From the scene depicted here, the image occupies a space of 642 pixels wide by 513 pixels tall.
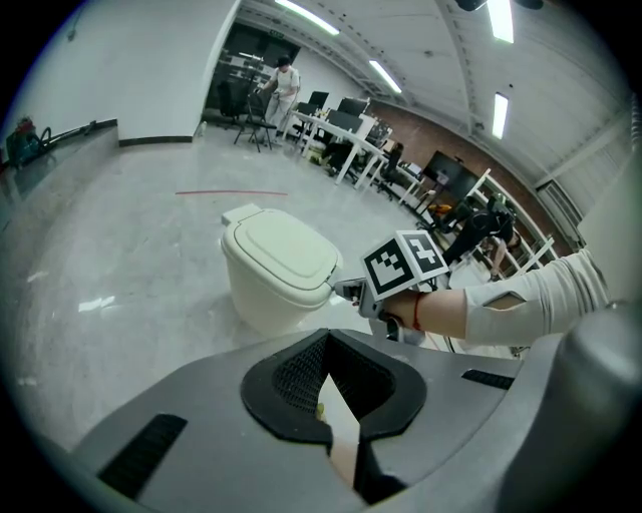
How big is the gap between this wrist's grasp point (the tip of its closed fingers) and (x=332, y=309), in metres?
0.654

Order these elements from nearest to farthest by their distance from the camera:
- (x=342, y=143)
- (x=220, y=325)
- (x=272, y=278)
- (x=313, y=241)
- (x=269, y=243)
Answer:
(x=272, y=278) → (x=269, y=243) → (x=313, y=241) → (x=220, y=325) → (x=342, y=143)

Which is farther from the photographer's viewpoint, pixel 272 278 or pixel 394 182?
pixel 394 182

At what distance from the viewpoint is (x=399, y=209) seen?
3047mm

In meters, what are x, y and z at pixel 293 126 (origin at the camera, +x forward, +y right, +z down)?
(3.356, -0.838, -3.532)

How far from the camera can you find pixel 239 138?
78.63 inches

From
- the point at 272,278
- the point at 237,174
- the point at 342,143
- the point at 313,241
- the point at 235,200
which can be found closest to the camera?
the point at 272,278

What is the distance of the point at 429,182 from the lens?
324.9 centimetres

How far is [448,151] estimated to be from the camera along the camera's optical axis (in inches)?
108.39

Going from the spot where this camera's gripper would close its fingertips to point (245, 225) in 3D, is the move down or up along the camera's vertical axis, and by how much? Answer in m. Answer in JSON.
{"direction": "up", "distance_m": 0.120}

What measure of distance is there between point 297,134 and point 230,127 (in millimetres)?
1991

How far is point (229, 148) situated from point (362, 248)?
209.5 cm

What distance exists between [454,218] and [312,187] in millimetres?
2455

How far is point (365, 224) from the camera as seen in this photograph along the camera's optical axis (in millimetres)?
1605

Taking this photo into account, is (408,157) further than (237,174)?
Yes

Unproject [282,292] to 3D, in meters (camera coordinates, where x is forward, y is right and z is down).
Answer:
(0.259, -0.074, 0.064)

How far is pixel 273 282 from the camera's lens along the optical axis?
258mm

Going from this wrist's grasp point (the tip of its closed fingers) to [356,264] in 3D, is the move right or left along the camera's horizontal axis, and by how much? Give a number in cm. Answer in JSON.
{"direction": "right", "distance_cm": 22.2}

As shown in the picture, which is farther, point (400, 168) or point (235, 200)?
point (400, 168)

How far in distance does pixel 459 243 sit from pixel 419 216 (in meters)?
2.257

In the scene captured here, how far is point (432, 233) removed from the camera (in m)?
2.740

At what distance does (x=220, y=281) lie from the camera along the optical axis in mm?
565

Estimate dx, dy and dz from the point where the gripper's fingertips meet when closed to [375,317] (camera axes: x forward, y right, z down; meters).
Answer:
(0.097, 0.067, 0.036)

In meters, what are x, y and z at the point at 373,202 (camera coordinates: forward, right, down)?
(2.404, 0.829, -0.894)

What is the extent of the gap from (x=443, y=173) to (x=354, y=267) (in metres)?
3.586

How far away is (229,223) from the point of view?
30.7 cm

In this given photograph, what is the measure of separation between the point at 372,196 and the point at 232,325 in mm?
2834
